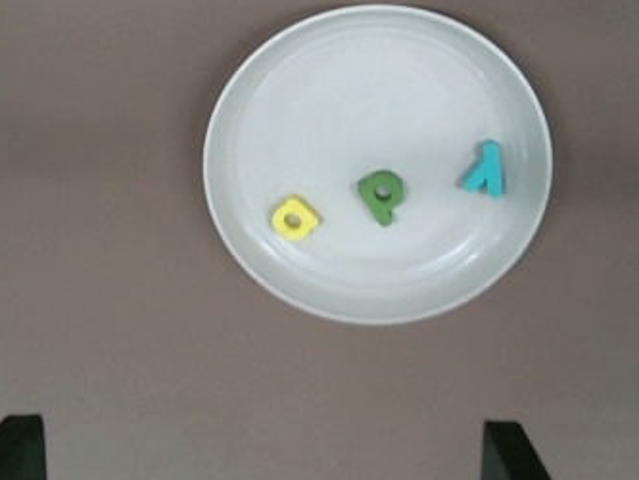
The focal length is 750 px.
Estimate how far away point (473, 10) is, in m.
0.41
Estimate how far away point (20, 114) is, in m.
0.45
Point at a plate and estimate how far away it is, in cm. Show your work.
Pixel: (363, 91)
Endpoints: (204, 164), (551, 164)
Size in pixels = 551 - 204 = 347 px
Physical size ~ 19.6 cm
Distance = focal length * physical size / size in pixels = 750 * 19.6 / 347 = 42.4 cm
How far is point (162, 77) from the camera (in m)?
0.44
